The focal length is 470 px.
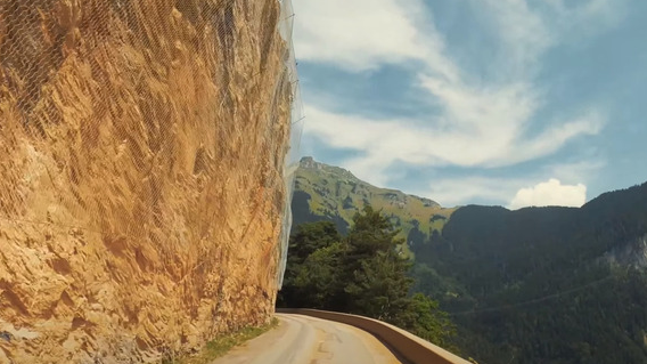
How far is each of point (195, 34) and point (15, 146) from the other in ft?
21.4

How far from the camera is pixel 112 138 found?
897 centimetres

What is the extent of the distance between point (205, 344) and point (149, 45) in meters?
8.46

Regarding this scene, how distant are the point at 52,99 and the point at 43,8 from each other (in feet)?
4.30

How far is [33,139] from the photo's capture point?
7.09m

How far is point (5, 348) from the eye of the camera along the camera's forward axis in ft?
20.2

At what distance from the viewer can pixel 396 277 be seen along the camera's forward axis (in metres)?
47.2

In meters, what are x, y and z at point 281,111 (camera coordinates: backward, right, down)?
(-26.07, -2.24, -3.82)

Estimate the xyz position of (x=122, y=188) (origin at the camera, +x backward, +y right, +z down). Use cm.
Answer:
(-926, -383, 14)

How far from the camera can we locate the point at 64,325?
7291 mm

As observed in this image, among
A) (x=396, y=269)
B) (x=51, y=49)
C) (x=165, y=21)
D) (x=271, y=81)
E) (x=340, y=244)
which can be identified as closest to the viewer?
(x=51, y=49)

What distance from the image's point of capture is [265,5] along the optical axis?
1964cm

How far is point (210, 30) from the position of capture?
13.2m

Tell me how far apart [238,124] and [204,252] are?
4.78 metres

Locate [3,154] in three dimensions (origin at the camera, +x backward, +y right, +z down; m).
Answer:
(-6.53, -4.23, -0.35)

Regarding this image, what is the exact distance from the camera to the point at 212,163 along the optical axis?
1395 centimetres

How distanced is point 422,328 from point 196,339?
134 feet

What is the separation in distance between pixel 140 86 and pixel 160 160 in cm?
169

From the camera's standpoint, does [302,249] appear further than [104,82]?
Yes

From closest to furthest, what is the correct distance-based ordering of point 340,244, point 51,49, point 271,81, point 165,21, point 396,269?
point 51,49 < point 165,21 < point 271,81 < point 396,269 < point 340,244

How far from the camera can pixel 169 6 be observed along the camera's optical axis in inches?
429

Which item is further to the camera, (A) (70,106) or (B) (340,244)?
(B) (340,244)

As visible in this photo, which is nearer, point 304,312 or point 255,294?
point 255,294
